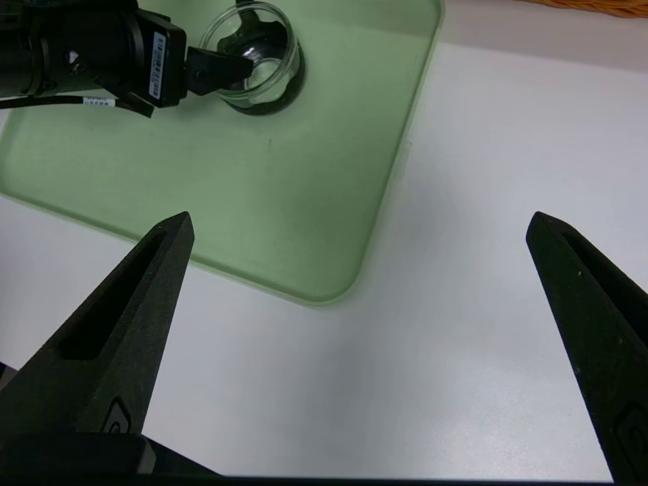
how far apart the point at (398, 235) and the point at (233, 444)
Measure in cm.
roughly 19.9 cm
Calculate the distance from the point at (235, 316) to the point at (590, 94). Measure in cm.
roughly 30.8 cm
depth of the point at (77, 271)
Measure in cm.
roughly 38.8 cm
